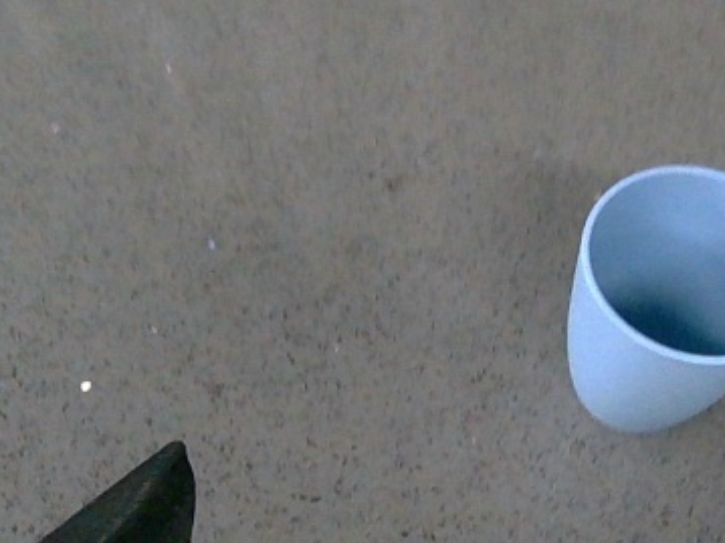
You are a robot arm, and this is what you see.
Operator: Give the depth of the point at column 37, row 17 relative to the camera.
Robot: 20.3 inches.
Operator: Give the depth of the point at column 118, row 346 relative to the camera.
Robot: 15.0 inches.
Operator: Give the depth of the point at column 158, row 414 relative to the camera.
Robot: 14.2 inches.
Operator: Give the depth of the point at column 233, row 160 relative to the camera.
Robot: 17.2 inches.
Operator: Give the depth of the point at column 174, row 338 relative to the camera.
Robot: 15.0 inches.
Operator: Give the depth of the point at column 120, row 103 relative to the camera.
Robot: 18.4 inches.
